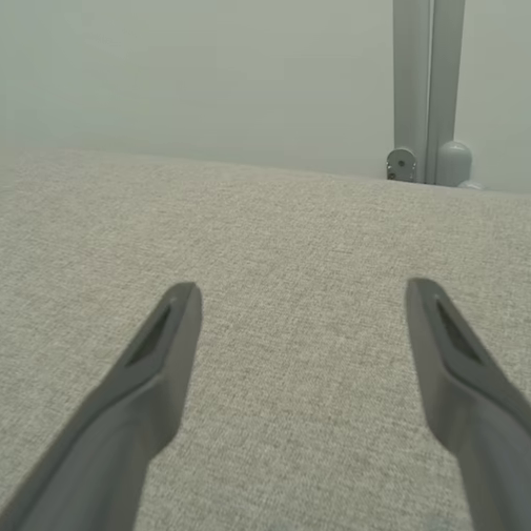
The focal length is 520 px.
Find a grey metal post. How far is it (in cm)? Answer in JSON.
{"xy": [430, 36], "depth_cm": 54.7}
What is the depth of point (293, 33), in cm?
59.2
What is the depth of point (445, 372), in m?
0.086
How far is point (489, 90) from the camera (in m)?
0.557
